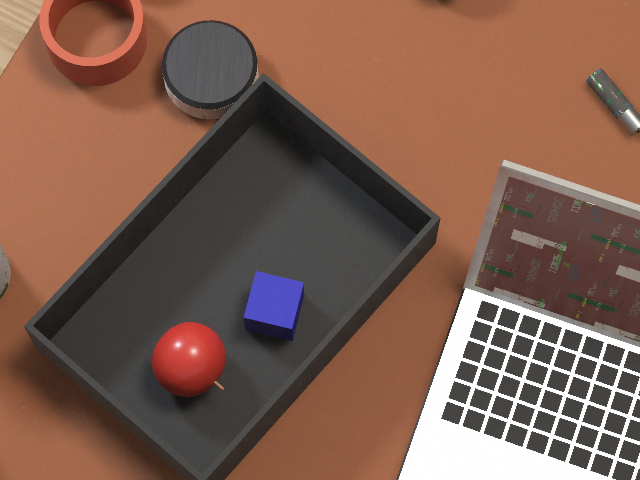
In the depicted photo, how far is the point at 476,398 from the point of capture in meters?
1.704

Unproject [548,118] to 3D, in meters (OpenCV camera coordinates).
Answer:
(0.205, -0.109, 1.793)

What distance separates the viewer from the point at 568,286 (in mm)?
1681

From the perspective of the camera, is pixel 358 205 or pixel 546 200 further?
pixel 358 205

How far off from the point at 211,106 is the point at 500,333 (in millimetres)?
323

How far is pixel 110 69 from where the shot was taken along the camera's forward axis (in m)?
1.772

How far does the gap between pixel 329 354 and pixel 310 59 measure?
0.284m

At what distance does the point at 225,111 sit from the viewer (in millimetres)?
1774

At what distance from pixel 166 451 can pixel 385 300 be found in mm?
247

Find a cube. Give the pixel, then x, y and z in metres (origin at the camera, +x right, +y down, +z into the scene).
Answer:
(274, 306), at (-0.039, 0.056, 1.694)

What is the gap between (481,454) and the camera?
1.691 meters

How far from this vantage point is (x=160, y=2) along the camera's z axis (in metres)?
1.825

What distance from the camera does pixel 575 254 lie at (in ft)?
5.385

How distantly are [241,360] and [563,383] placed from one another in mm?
277

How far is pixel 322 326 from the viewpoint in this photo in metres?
1.733

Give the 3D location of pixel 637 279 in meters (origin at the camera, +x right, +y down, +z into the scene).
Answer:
(0.261, 0.032, 1.641)

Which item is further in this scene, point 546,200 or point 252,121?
point 252,121
